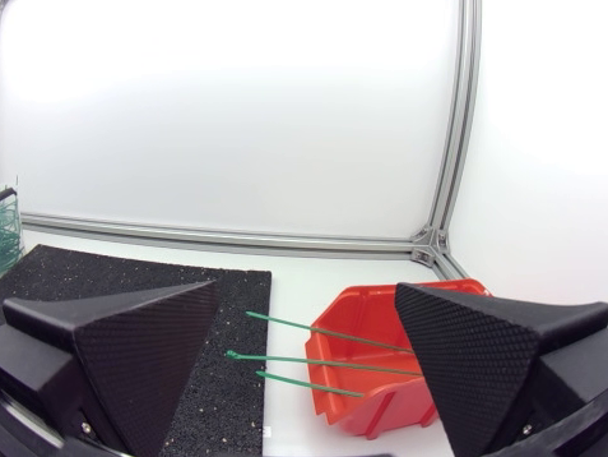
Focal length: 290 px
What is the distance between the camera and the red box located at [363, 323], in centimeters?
34.7 cm
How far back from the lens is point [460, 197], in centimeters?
56.5 cm
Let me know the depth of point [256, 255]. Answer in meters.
0.613 m
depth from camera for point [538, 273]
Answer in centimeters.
33.1 cm
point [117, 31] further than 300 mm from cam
Yes
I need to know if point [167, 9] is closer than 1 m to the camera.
Yes
